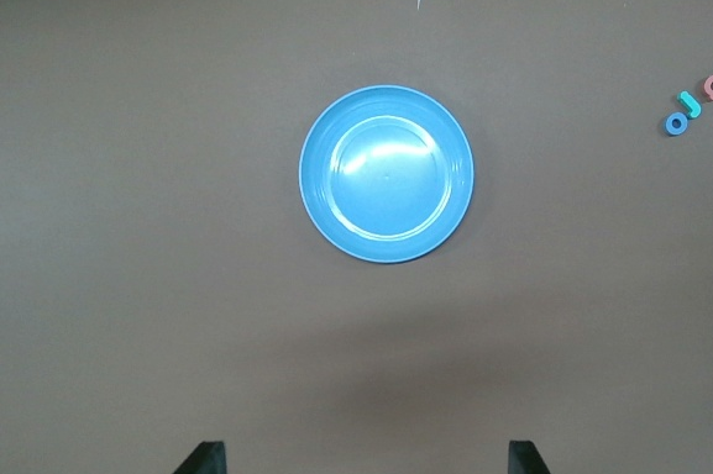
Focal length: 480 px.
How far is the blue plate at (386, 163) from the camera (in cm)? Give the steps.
Actual size ≈ 19.8 cm
Edge pixels: (386, 85), (386, 262)
Size in pixels = 262 - 85 = 177 px
Depth = focal length * actual size / size in pixels = 480 * 19.8 / 177 = 53.7 cm
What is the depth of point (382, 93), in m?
0.53
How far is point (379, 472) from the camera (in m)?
0.60
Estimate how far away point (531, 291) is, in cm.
57.6
